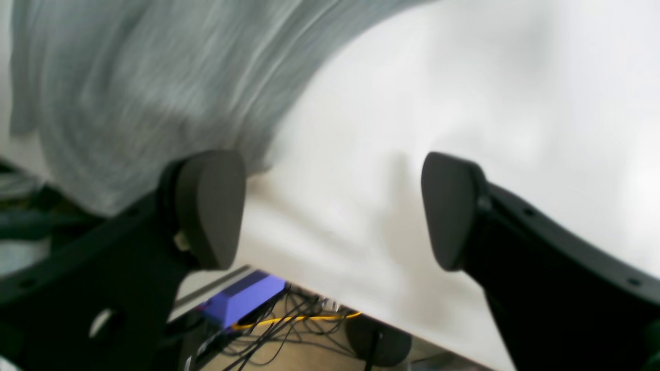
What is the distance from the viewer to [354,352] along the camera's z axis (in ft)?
3.077

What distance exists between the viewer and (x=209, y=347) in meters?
0.677

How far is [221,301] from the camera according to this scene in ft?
1.064

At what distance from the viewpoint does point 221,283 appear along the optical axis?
32.1cm

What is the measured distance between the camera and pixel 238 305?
34.3 centimetres
